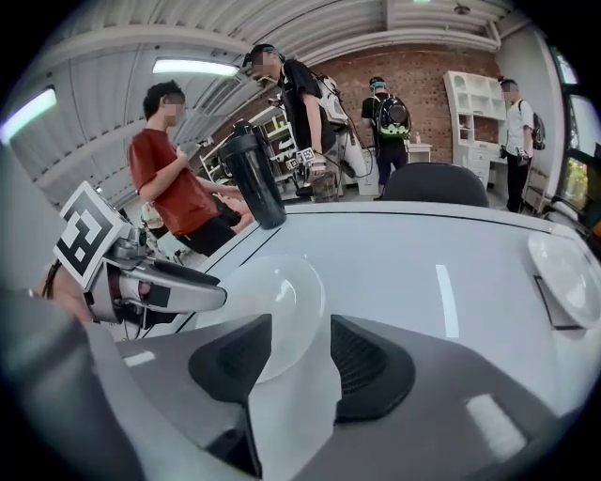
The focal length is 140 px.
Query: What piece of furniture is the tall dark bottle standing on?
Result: The white table
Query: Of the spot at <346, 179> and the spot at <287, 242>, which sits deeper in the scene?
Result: the spot at <346, 179>
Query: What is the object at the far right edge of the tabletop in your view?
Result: A white plate
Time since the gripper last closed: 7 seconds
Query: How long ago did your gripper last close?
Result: Your gripper last closed 7 seconds ago.
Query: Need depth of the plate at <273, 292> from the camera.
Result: 16.6 centimetres
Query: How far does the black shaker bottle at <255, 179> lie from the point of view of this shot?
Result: 24.4 centimetres
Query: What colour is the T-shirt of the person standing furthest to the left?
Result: Red
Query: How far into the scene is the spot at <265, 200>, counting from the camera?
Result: 26.9 centimetres
